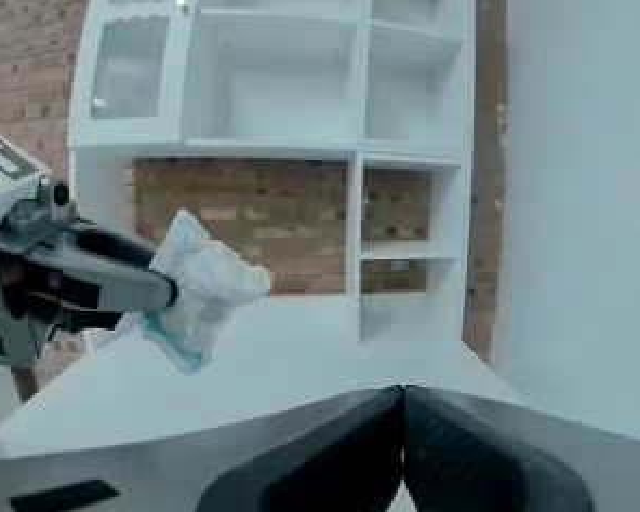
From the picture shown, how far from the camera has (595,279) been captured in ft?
2.197

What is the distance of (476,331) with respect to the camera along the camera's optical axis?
1.223 meters

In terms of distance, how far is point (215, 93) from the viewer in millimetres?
939

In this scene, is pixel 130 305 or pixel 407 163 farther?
pixel 407 163

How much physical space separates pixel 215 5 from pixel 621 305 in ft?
4.475

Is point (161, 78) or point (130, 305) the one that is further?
point (161, 78)

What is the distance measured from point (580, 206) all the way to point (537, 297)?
352 millimetres

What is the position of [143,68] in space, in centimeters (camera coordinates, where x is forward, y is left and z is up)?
(73.9, 46.2, 45.1)

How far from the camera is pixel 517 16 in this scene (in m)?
0.897

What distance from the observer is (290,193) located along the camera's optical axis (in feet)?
3.560

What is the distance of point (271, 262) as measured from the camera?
112.7 cm

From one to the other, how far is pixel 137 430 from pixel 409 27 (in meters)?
1.082

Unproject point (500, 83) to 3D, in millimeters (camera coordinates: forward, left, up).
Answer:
(1024, -665, 673)

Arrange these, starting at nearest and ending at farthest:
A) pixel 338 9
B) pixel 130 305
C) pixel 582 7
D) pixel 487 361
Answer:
pixel 130 305 → pixel 582 7 → pixel 338 9 → pixel 487 361

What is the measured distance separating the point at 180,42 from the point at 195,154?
1.087 feet

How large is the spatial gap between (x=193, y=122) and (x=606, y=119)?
1068 mm

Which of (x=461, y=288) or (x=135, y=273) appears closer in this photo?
(x=135, y=273)

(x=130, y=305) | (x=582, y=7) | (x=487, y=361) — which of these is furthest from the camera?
(x=487, y=361)

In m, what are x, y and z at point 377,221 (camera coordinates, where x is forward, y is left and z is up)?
(1.111, -0.194, 0.119)

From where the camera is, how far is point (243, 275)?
24.1cm

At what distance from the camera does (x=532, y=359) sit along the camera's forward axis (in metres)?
0.944

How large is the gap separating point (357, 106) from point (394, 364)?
63.2cm

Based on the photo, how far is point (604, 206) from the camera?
0.626 meters
